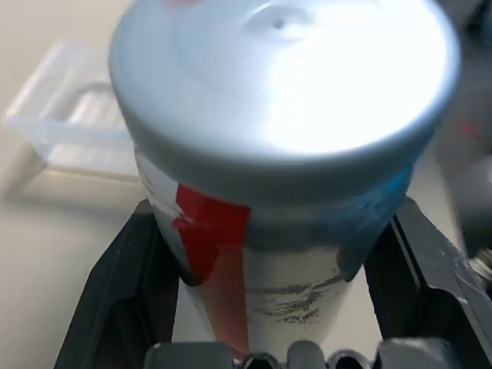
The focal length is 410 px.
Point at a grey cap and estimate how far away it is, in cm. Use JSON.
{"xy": [284, 77], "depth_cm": 7.2}
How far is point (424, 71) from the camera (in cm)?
7.1
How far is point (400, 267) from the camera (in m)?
0.095
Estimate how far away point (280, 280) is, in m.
0.091
